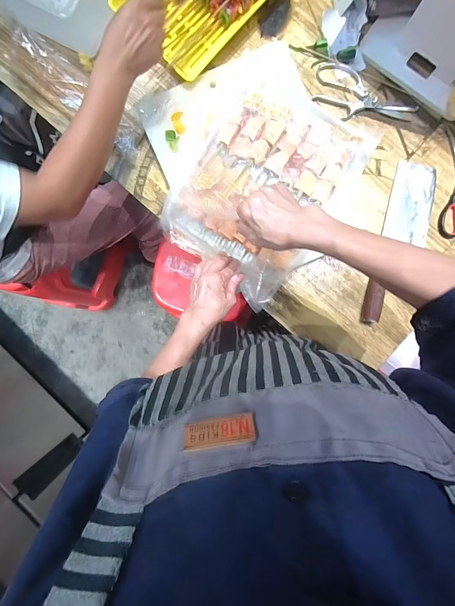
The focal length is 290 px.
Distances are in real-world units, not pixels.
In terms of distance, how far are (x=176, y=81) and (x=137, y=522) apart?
667 mm

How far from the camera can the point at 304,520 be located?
14.8 centimetres

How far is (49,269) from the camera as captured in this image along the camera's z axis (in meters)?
0.694

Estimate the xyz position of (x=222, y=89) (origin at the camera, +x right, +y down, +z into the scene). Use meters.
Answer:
(-0.009, -0.387, 0.525)

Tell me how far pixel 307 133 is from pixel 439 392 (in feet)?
1.540

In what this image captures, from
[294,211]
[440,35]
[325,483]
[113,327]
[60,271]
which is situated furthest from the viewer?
[113,327]

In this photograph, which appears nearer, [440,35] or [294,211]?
[294,211]

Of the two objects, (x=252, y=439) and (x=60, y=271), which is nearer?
(x=252, y=439)

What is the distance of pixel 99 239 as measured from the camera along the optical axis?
67.8 centimetres

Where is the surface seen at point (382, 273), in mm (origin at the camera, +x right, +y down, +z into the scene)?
(162, -31, 301)

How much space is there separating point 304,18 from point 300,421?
696 mm

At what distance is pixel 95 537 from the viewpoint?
169 millimetres

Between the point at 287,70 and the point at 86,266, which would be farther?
the point at 86,266

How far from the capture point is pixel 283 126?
50.8 cm

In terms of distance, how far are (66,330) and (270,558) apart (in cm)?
129.5

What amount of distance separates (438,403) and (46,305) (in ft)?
4.449

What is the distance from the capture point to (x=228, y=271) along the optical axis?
48.5 cm

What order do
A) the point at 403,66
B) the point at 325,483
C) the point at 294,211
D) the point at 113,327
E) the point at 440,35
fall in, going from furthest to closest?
the point at 113,327, the point at 403,66, the point at 440,35, the point at 294,211, the point at 325,483

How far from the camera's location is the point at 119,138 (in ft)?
1.729

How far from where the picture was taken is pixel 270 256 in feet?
1.644

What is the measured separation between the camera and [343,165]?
1.663 ft

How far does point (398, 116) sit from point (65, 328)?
1.297 metres

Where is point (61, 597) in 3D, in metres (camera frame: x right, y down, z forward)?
(-0.084, 0.150, 0.147)
